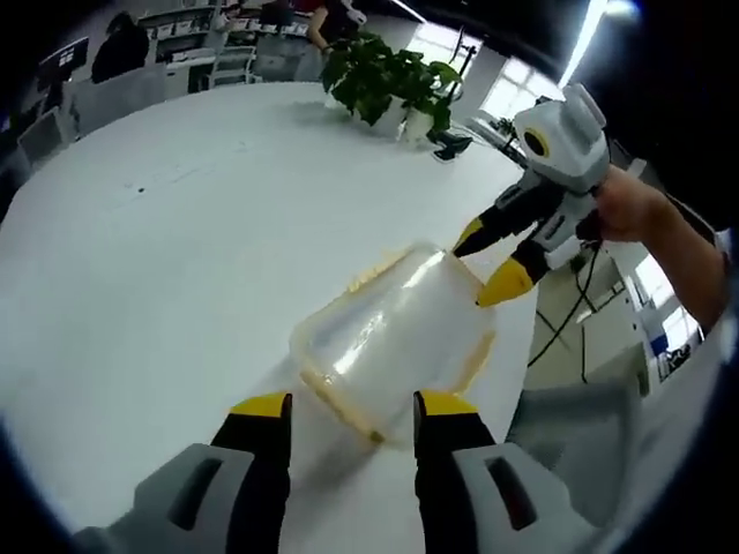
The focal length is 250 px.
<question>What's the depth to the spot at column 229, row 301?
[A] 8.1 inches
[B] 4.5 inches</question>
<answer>[A] 8.1 inches</answer>
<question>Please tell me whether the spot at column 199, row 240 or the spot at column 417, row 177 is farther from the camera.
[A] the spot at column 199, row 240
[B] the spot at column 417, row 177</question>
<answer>[B] the spot at column 417, row 177</answer>
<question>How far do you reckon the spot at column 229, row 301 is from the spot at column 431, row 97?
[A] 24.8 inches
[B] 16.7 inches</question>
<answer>[A] 24.8 inches</answer>
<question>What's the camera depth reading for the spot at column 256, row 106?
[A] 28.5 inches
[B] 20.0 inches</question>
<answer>[B] 20.0 inches</answer>
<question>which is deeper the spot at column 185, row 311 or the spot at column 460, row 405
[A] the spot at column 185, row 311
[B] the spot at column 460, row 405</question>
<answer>[A] the spot at column 185, row 311</answer>
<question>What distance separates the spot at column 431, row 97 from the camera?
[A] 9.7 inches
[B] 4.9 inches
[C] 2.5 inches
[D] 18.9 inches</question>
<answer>[D] 18.9 inches</answer>
